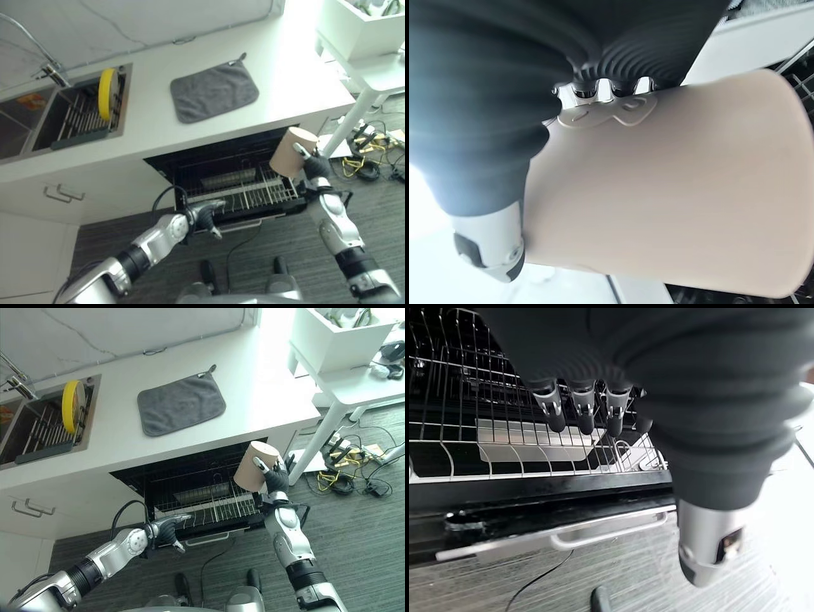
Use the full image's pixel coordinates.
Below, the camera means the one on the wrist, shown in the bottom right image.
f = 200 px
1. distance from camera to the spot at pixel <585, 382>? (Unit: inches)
4.8
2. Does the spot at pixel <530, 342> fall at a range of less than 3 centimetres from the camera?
No.
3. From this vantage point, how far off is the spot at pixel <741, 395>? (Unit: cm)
4.5
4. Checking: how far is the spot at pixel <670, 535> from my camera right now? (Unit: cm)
90.7
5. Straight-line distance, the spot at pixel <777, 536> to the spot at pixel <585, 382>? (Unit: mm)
1576
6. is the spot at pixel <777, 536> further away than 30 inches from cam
Yes.
